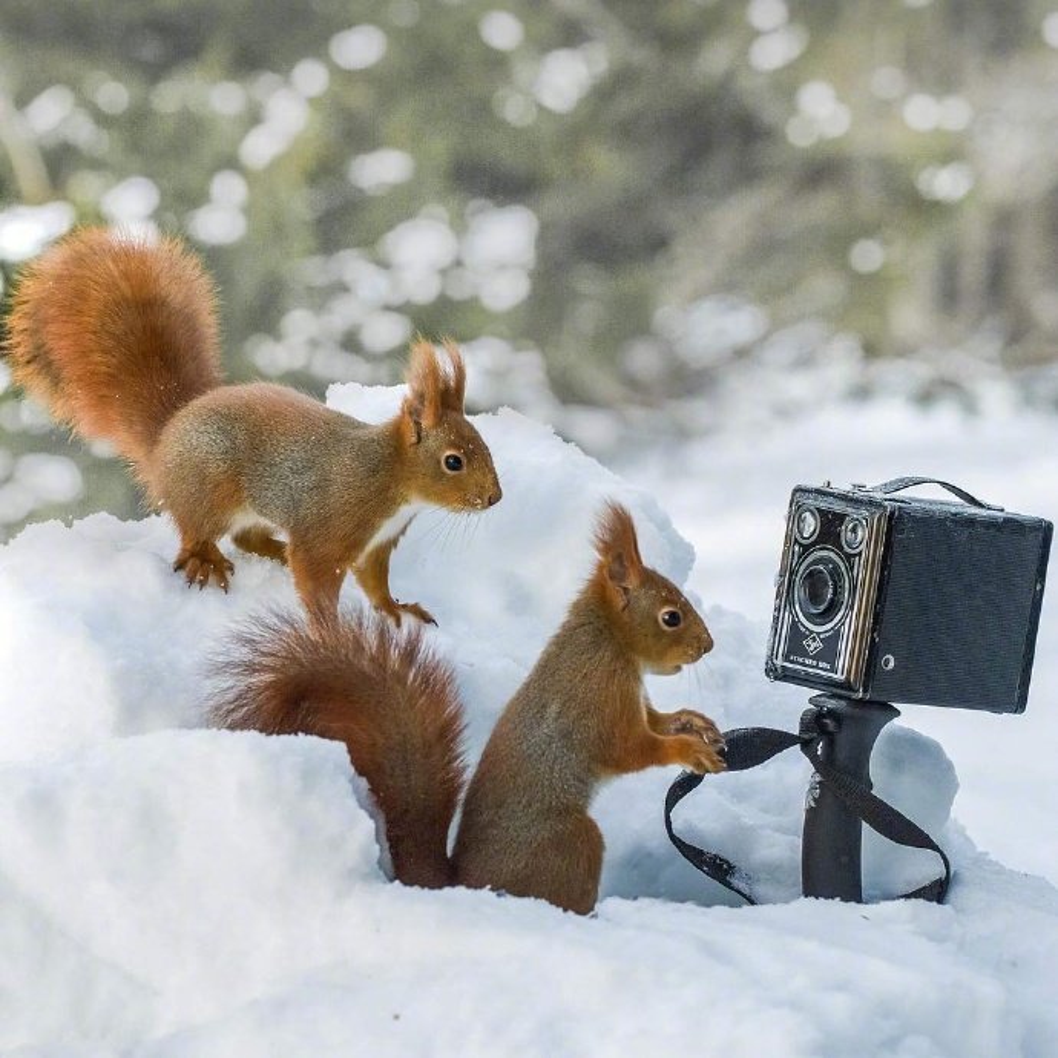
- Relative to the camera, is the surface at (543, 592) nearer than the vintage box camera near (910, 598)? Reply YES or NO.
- NO.
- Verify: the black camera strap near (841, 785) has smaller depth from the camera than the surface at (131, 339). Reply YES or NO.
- YES.
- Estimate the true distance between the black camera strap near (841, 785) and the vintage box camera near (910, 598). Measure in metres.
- 0.110 metres.
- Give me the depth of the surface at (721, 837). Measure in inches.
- 58.7 inches.
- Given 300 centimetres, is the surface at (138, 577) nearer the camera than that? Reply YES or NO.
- YES.
